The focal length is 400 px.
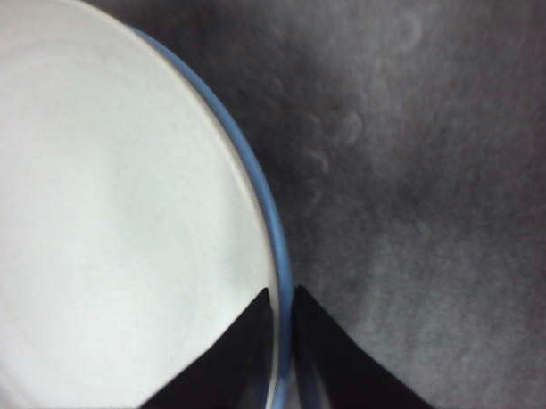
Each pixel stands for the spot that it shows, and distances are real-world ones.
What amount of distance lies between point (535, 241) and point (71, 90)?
7.26 inches

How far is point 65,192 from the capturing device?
0.17 meters

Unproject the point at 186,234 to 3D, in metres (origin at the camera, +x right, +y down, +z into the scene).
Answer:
(-0.031, 0.011, 0.146)

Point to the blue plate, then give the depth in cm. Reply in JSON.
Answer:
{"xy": [277, 250], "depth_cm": 11.0}

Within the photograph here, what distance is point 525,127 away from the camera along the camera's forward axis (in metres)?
0.15

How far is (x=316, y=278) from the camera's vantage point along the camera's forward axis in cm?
17.2

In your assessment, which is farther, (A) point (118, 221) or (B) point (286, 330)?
(A) point (118, 221)

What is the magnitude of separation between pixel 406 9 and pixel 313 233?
0.331 feet

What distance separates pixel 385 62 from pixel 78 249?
14.8 centimetres

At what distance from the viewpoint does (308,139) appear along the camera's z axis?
0.17m

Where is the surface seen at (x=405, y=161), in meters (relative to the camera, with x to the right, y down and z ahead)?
(0.054, -0.018, 0.164)

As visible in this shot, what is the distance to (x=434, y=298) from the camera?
6.24 inches

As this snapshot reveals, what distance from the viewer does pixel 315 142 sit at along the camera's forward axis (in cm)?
17.4

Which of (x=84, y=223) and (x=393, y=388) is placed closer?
(x=393, y=388)

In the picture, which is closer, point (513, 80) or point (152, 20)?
point (513, 80)

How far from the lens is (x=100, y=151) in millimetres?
157

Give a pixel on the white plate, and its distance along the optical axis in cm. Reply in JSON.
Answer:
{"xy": [104, 232], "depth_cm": 16.1}

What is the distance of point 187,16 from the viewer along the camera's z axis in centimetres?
19.3

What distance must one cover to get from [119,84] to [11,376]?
0.14m
